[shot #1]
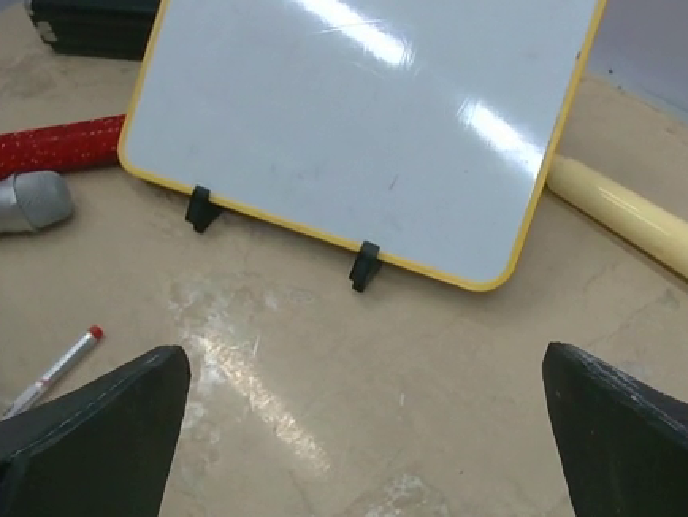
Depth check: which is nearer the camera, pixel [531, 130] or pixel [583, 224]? From the camera's viewpoint, the closer of pixel [531, 130] and pixel [583, 224] is pixel [531, 130].
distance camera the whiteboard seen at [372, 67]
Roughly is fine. The whiteboard seen at [372, 67] is at a depth of 476 millimeters.
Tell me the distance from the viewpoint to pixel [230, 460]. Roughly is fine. From the look of it, pixel [230, 460] is 408 millimeters from the camera.
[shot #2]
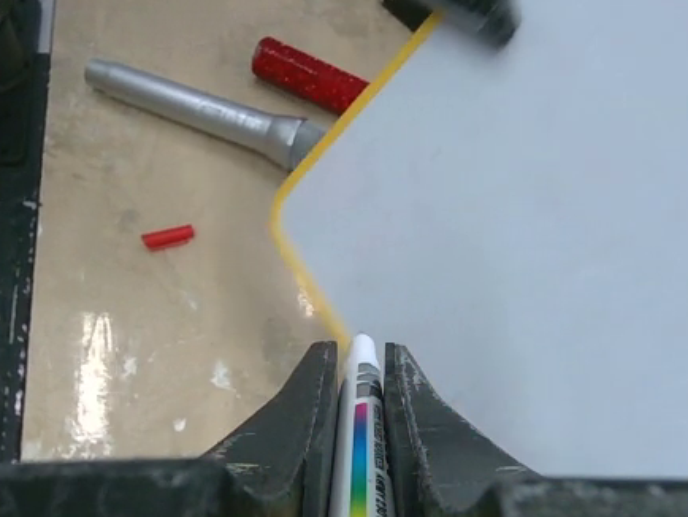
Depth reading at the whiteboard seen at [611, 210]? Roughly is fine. The whiteboard seen at [611, 210] lies at roughly 240 millimeters from the camera.
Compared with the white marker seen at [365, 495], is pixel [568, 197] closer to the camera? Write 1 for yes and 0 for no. 0
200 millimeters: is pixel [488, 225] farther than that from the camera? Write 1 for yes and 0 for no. 1
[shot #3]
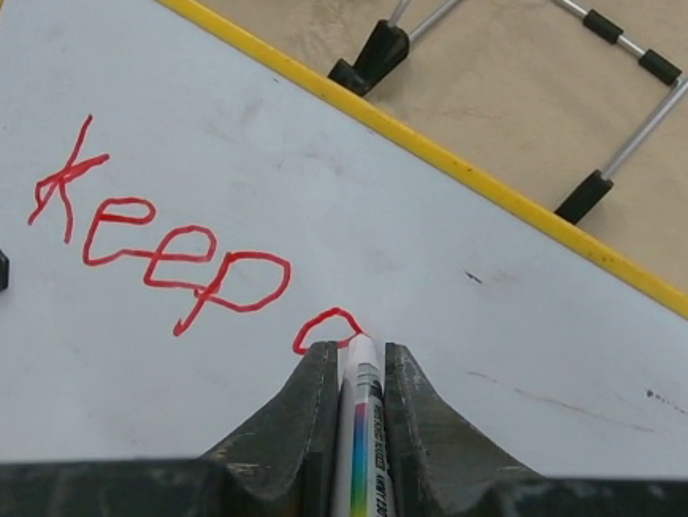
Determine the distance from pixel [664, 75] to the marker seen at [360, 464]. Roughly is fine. The distance of pixel [664, 75] from the marker seen at [360, 464] is about 381 millimeters.
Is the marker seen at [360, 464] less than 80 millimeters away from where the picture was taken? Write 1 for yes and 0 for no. 0
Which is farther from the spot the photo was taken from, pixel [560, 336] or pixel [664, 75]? When pixel [560, 336] and pixel [664, 75] are compared by camera distance, the farther is pixel [664, 75].
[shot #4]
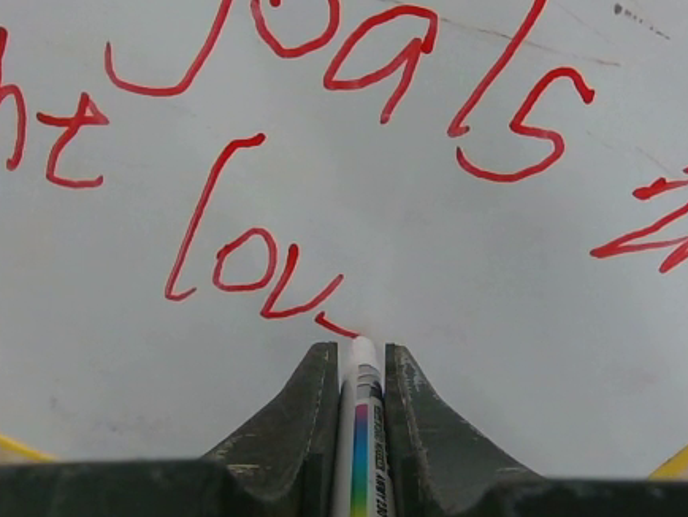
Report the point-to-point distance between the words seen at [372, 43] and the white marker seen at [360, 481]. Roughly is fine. The Euclidean distance from the words seen at [372, 43] to the white marker seen at [360, 481] measures 101 millimeters.
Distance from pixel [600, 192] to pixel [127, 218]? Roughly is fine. A straight line from pixel [127, 218] to pixel [600, 192] would be 131 millimeters long.
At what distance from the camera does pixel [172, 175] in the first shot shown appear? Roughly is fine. Pixel [172, 175] in the first shot shown sits 525 millimeters from the camera.
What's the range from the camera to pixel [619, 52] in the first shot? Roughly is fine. Pixel [619, 52] in the first shot has a depth from the camera of 606 millimeters.
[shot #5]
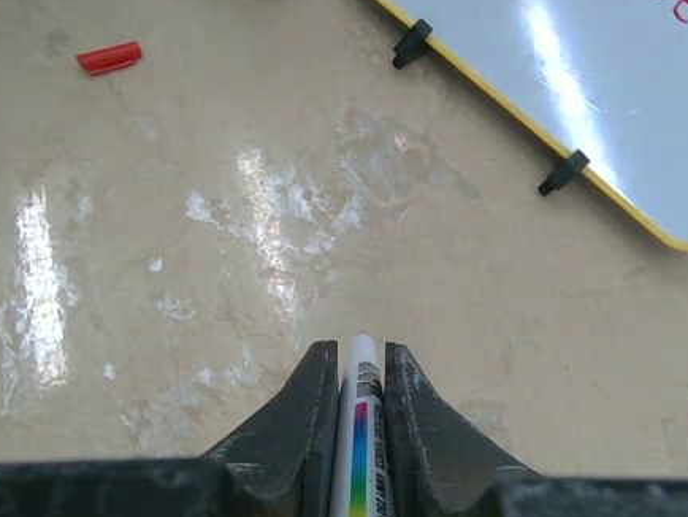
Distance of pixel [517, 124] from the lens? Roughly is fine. Pixel [517, 124] lies at roughly 488 millimeters from the camera.
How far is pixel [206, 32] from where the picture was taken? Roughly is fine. The camera is separated from pixel [206, 32] by 469 millimeters.
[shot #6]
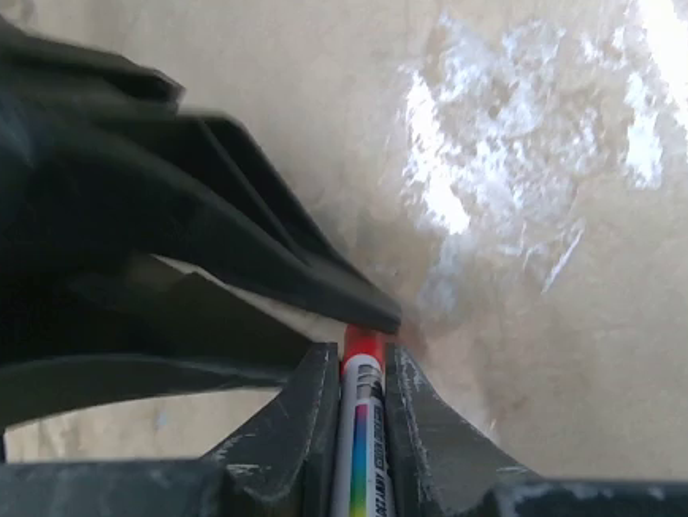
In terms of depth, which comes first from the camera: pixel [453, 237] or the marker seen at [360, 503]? Between pixel [453, 237] and the marker seen at [360, 503], the one that comes first in depth is the marker seen at [360, 503].
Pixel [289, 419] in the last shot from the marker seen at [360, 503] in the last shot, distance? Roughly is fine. The straight-line distance between pixel [289, 419] in the last shot and the marker seen at [360, 503] in the last shot is 17 millimeters.
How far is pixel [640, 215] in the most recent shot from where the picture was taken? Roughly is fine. Pixel [640, 215] in the most recent shot lies at roughly 171 millimeters from the camera.
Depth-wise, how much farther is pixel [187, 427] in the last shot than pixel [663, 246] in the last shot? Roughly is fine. Pixel [187, 427] in the last shot is farther from the camera than pixel [663, 246] in the last shot by 82 millimeters.
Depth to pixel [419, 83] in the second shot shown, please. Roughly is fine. The distance from the camera to pixel [419, 83] in the second shot shown is 299 millimeters.
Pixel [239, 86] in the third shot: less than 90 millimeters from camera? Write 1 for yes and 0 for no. 0
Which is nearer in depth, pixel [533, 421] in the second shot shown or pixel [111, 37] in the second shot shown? The nearer to the camera, of pixel [533, 421] in the second shot shown and pixel [111, 37] in the second shot shown, is pixel [533, 421] in the second shot shown.
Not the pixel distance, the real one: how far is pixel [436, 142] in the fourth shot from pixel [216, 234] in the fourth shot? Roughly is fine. Taking depth into account, pixel [436, 142] in the fourth shot and pixel [216, 234] in the fourth shot are 69 millimeters apart.
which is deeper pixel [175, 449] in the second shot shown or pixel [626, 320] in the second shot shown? Between pixel [175, 449] in the second shot shown and pixel [626, 320] in the second shot shown, the one lying at greater depth is pixel [175, 449] in the second shot shown.
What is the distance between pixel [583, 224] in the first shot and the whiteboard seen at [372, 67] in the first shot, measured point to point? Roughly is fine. The segment joining pixel [583, 224] in the first shot and the whiteboard seen at [372, 67] in the first shot has a length of 210 millimeters.
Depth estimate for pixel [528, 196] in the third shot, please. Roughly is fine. From the lens, pixel [528, 196] in the third shot is about 369 millimeters away.
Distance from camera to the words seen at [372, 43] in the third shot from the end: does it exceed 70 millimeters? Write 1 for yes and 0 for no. 1
